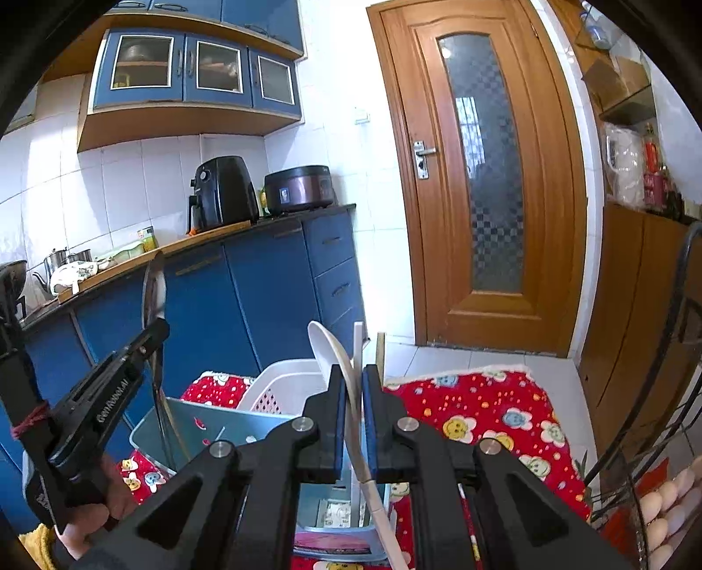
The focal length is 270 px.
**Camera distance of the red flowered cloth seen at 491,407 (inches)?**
The red flowered cloth seen at 491,407 has a depth from the camera of 11.1 in.

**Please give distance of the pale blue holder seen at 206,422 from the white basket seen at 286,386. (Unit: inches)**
In the real scene, the pale blue holder seen at 206,422 and the white basket seen at 286,386 are separated by 5.4 in, point to point.

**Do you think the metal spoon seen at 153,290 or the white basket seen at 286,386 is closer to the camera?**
For the metal spoon seen at 153,290 versus the white basket seen at 286,386, closer to the camera is the metal spoon.

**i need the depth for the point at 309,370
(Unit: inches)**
Relative to the camera, the point at 309,370 sits at a depth of 12.5 in.

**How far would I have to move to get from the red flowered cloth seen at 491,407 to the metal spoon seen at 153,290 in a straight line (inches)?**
The distance from the red flowered cloth seen at 491,407 to the metal spoon seen at 153,290 is 14.9 in.

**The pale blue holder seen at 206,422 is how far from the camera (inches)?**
The photo places the pale blue holder seen at 206,422 at a depth of 7.3 in.

